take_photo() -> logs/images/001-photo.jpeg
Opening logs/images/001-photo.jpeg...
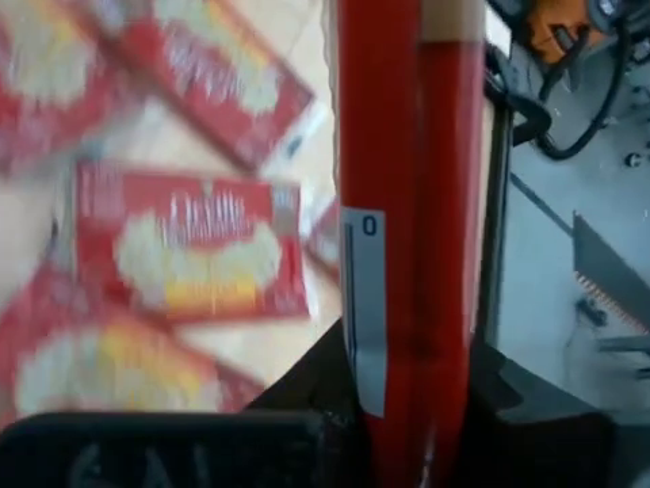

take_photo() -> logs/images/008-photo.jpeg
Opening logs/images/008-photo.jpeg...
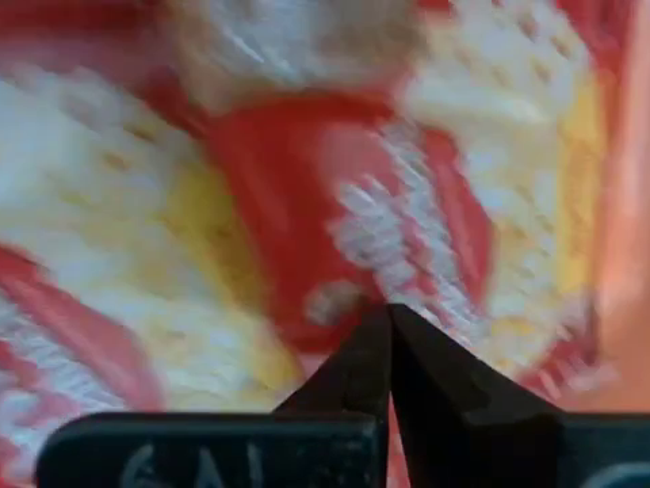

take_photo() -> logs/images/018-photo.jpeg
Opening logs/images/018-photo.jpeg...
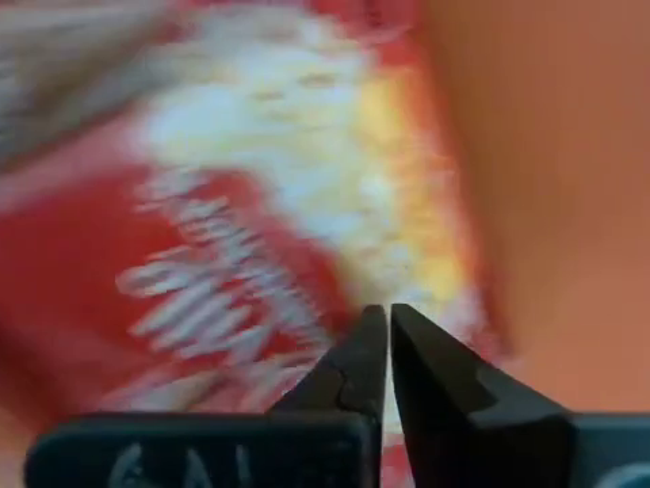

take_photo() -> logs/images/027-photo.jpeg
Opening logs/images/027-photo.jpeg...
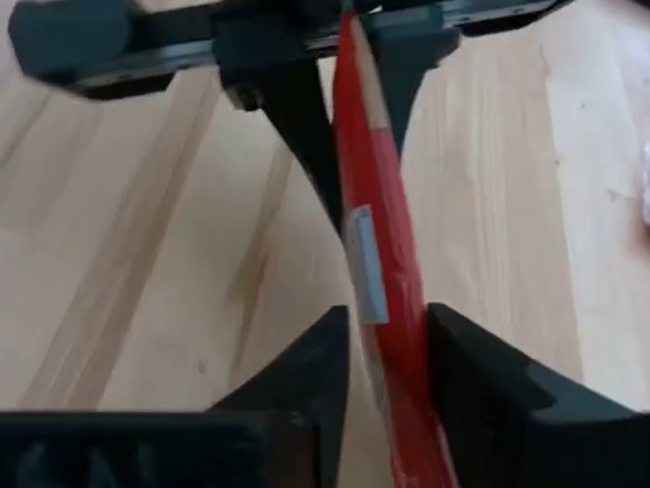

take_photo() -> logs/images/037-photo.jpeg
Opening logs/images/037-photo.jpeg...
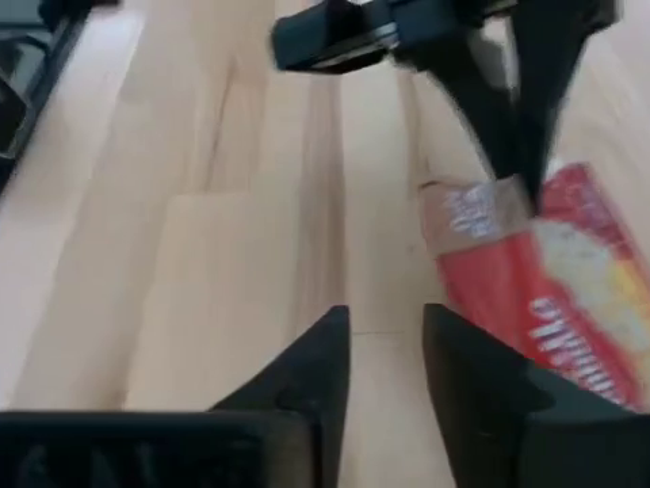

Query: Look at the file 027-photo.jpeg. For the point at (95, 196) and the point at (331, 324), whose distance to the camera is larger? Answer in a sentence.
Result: Looking at the point at (95, 196) and the point at (331, 324), the one further back is the point at (95, 196).
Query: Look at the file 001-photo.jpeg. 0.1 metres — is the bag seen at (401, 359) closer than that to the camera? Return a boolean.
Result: true
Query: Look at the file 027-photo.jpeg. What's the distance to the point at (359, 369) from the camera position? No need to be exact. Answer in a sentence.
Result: Measured from the camera, the point at (359, 369) is 0.20 metres away.
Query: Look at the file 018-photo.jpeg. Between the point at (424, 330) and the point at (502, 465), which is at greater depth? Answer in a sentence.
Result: Checking the point at (424, 330) against the point at (502, 465), the farther from the camera turns out to be the point at (424, 330).
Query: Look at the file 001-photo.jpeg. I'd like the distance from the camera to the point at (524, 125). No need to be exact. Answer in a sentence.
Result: The camera sees the point at (524, 125) at a depth of 0.62 metres.
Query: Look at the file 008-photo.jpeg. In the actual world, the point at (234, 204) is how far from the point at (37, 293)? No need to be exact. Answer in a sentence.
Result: Going straight from the point at (234, 204) to the point at (37, 293) covers 0.04 metres.
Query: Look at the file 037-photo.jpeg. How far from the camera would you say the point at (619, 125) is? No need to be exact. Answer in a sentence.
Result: The camera sees the point at (619, 125) at a depth of 0.25 metres.
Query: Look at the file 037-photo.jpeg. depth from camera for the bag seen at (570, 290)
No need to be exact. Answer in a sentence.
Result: The camera sees the bag seen at (570, 290) at a depth of 0.15 metres.
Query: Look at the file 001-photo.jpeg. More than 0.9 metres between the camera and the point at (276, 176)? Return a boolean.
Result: false
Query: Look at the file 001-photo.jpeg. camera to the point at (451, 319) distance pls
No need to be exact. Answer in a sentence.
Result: The camera sees the point at (451, 319) at a depth of 0.06 metres.
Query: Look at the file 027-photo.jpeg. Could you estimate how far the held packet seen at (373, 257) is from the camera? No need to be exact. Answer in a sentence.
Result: The camera's distance to the held packet seen at (373, 257) comes out to 0.09 metres.
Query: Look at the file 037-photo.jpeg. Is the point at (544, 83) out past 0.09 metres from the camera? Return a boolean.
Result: true
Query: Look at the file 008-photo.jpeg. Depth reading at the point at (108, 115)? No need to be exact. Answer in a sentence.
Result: From the lens, the point at (108, 115) is about 0.09 metres away.
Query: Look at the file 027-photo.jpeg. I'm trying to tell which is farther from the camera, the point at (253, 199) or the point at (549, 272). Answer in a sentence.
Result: From the camera's viewpoint, the farther of the point at (253, 199) and the point at (549, 272) is the point at (549, 272).
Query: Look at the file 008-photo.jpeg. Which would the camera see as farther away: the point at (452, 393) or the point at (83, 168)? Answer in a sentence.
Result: Seen from the camera, of the point at (452, 393) and the point at (83, 168) the further one is the point at (83, 168).
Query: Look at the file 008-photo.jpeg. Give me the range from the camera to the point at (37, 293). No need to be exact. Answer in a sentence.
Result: Along the camera's viewing axis, the point at (37, 293) is 0.09 metres out.
